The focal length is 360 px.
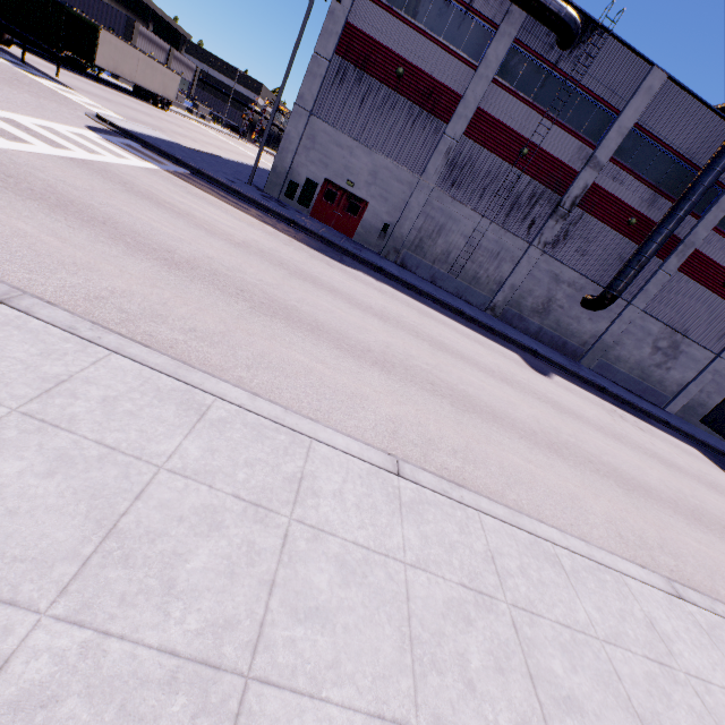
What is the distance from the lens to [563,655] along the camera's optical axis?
143 inches

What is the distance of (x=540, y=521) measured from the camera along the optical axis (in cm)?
591

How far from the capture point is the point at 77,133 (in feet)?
42.9

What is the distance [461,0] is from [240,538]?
25359mm

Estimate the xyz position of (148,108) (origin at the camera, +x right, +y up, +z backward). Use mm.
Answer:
(-20139, 23985, -34188)

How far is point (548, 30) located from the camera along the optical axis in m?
18.4

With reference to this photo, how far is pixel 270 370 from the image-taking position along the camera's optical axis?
19.5ft

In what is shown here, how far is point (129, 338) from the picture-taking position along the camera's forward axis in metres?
4.82

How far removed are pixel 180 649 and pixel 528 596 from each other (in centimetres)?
361

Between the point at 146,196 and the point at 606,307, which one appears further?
the point at 606,307

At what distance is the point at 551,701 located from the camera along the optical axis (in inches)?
124

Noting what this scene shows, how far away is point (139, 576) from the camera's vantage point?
2.47m

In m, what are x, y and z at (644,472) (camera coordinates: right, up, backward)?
(8.85, -3.47, -11.40)

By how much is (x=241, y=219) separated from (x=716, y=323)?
30.5 m

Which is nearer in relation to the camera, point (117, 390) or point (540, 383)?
point (117, 390)

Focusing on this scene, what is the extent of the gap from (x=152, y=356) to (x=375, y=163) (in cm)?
2063

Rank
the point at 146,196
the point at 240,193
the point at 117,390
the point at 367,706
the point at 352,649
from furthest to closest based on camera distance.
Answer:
the point at 240,193 → the point at 146,196 → the point at 117,390 → the point at 352,649 → the point at 367,706

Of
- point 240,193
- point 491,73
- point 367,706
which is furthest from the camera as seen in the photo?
point 491,73

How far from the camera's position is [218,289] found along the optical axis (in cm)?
763

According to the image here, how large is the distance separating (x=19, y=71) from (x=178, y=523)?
2638 centimetres

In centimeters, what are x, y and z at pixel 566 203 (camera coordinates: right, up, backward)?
(1213, 944, -2150)

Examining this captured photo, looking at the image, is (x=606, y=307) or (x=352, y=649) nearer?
(x=352, y=649)

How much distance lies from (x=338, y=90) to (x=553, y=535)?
22980mm
